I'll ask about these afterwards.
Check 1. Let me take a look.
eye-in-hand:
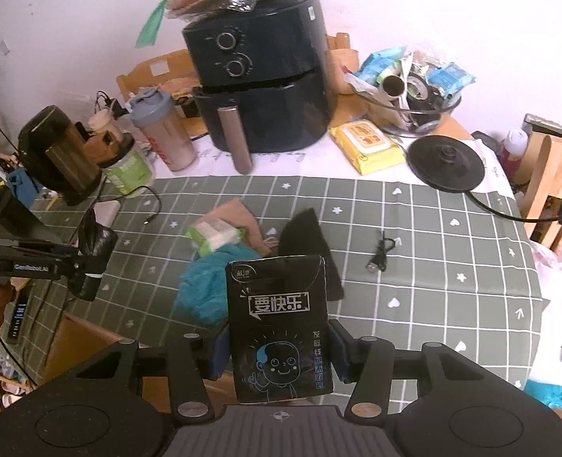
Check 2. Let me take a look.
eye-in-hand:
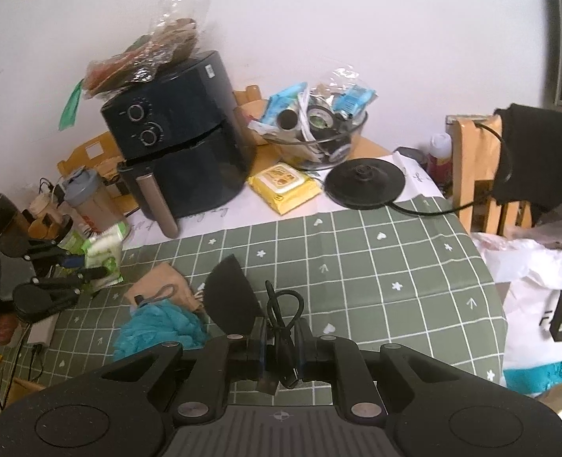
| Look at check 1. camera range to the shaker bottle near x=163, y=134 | 52.4 centimeters |
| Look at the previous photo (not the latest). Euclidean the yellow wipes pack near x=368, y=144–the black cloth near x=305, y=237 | 22.7 centimeters |
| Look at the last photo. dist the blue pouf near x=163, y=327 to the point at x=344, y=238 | 29.9 centimeters |
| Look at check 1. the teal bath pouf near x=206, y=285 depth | 32.1 centimeters |
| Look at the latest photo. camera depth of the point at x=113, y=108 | 46.4 centimeters |
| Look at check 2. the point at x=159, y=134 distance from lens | 50.0 centimeters |
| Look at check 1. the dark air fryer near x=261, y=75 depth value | 46.8 centimeters |
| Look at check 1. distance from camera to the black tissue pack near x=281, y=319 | 12.6 centimeters |
